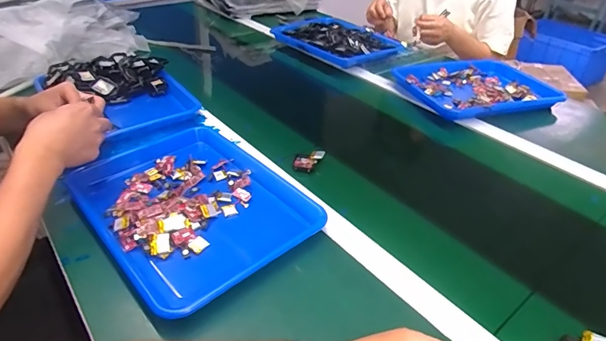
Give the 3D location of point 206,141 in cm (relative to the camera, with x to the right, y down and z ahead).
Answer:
(-16.8, -5.0, 71.2)

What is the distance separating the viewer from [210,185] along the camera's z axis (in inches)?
24.42

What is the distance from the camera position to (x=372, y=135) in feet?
4.906

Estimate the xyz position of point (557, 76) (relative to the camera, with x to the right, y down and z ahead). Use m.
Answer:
(1.273, -0.473, 2.036)

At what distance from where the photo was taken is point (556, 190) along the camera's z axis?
0.679 metres

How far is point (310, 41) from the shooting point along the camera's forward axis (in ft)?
3.525

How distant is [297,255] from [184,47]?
78.0 centimetres

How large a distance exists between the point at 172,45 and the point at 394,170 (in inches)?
35.91

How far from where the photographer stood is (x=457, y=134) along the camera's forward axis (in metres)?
0.836

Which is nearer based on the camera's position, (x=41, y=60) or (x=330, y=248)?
(x=330, y=248)

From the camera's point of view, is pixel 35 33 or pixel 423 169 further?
pixel 423 169

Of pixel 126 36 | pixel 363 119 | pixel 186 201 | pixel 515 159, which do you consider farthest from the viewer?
pixel 363 119

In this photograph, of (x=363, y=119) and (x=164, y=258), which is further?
(x=363, y=119)

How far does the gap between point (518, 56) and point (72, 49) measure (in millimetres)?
2397

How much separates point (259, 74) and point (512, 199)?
1011 mm

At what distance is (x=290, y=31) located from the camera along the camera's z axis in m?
1.162

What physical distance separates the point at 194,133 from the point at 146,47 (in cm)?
48.6

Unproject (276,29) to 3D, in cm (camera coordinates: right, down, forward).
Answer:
(-7.6, -40.3, 116.1)

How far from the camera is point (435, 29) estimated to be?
1.069 meters

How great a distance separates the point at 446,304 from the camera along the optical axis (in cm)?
48.0

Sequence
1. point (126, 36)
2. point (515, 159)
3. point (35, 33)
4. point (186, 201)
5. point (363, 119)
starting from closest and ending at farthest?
point (186, 201)
point (515, 159)
point (35, 33)
point (126, 36)
point (363, 119)

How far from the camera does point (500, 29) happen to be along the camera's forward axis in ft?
3.749

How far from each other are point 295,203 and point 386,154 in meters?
1.020
